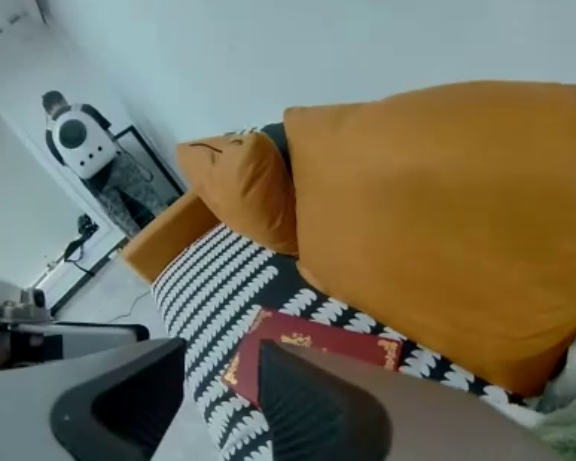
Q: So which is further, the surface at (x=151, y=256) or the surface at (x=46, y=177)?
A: the surface at (x=46, y=177)
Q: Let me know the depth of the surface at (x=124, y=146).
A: 1.77 metres
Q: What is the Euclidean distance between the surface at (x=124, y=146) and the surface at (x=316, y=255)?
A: 2.31 metres
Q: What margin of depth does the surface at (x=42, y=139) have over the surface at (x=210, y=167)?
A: 0.76 metres
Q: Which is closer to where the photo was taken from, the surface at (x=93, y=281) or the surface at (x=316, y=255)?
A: the surface at (x=316, y=255)
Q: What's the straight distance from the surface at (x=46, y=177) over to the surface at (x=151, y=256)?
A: 2.32 metres
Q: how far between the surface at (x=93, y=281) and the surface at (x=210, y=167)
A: 2.51 metres
